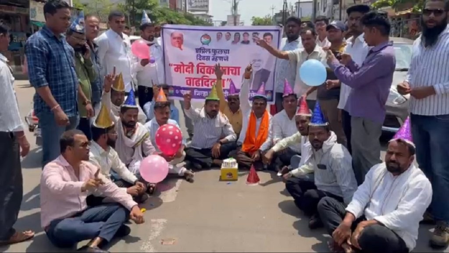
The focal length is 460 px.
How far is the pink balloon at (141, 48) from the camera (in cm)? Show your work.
Opposite edges: (141, 40), (141, 59)
Real size ≈ 29.5 cm
Size in pixels = 59 - 40 = 19 px
Depth = focal length · real size / size in pixels = 460 · 29.5 / 19 = 714.2 cm
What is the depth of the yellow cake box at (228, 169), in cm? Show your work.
Opposite edges: (229, 157), (229, 180)
Real size ≈ 29.9 cm
Size in pixels = 180 - 157 = 23 px
Depth = focal length · real size / size in pixels = 460 · 29.9 / 23 = 598.0 cm
